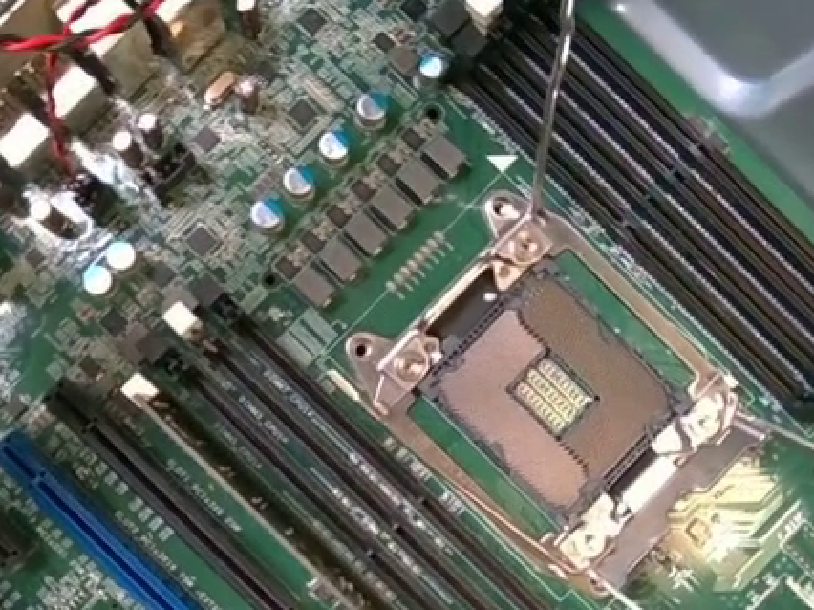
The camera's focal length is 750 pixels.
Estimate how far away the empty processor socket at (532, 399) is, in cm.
21.6
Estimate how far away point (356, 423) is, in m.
0.211
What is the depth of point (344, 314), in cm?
21.5
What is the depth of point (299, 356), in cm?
21.5
